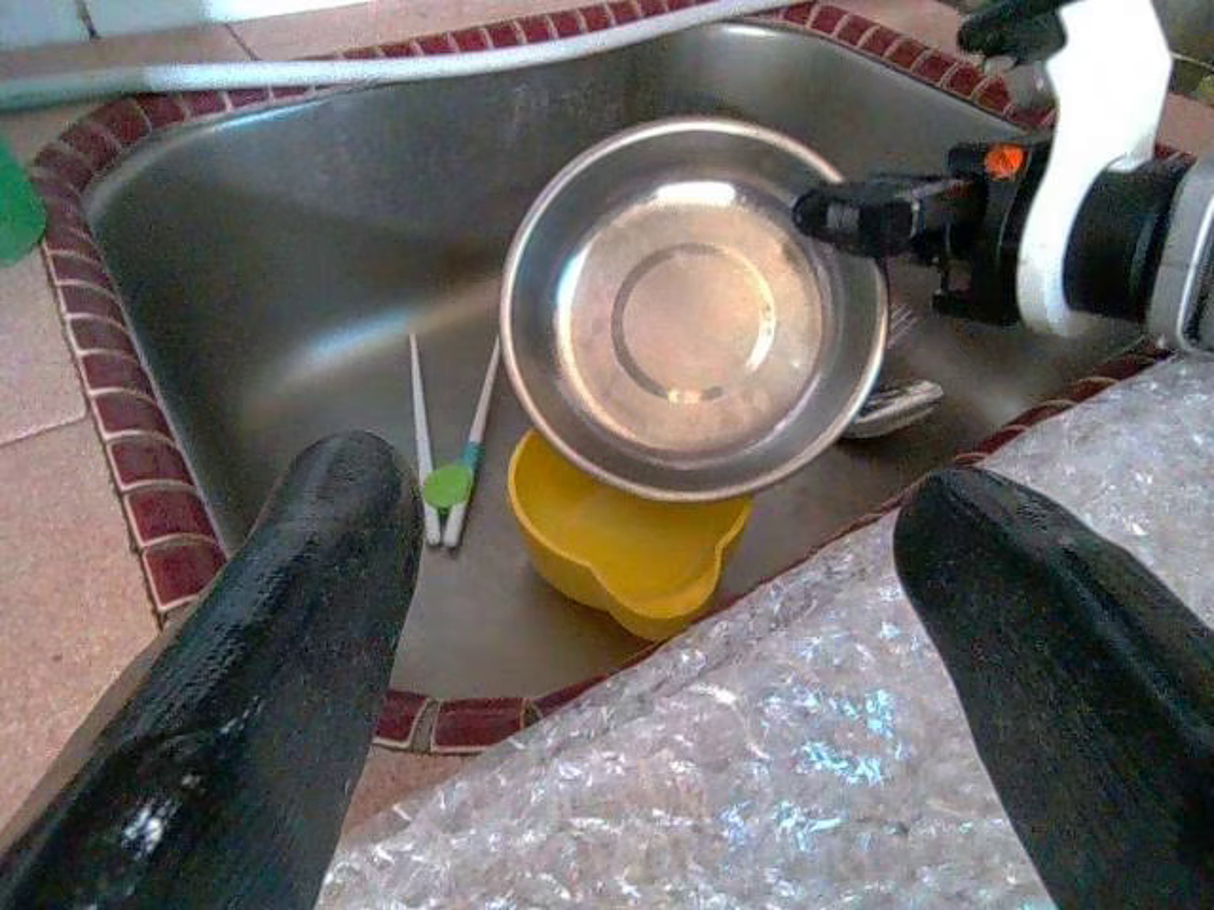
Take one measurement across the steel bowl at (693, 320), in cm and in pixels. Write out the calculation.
True size ≈ 16.7 cm
Edges: (611, 137), (768, 484)
Apparent size = sqrt((768 - 611)^2 + (484 - 137)^2) = 381 px
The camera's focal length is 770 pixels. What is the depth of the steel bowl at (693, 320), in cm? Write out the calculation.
Depth = focal length * true size / apparent size = 770 * 16.7 / 381 = 33.8 cm
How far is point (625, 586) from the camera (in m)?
0.332
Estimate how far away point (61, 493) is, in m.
0.185
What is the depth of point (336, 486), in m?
0.086
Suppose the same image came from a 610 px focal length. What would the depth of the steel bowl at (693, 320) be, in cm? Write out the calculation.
Depth = focal length * true size / apparent size = 610 * 16.7 / 381 = 26.7 cm
